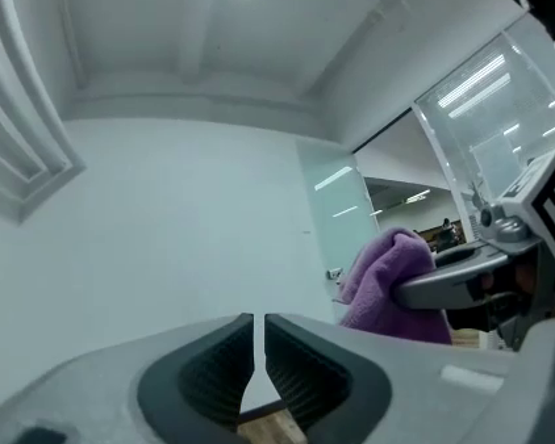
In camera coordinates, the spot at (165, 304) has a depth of 1.17 m.
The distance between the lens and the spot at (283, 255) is 1.63 m.
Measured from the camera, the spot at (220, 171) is 1.61 m away.
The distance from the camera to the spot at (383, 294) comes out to 0.16 m.
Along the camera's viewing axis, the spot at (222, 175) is 1.61 m out.
